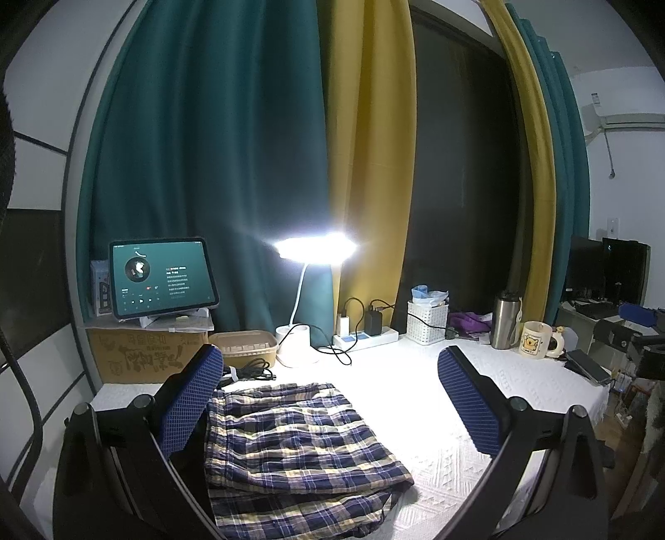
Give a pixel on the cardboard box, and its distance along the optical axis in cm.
<141, 353>, 38 cm
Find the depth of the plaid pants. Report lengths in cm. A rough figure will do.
roughly 28 cm
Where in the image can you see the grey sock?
can't see any grey sock
